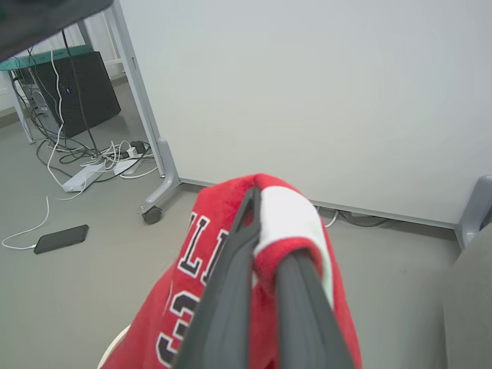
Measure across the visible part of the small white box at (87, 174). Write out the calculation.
Actual span: about 20.1 cm
Edge pixels: (67, 191), (101, 164)
Span in pixels = sqrt((101 - 67)^2 + (191 - 164)^2) = 43 px
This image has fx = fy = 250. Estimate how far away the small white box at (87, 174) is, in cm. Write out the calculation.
Depth = focal length * actual span / span in pixels = 250 * 20.1 / 43 = 116.9 cm
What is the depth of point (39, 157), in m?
1.409
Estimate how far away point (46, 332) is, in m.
0.570
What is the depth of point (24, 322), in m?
0.593
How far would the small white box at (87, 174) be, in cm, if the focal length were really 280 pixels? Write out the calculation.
Depth = focal length * actual span / span in pixels = 280 * 20.1 / 43 = 130.9 cm
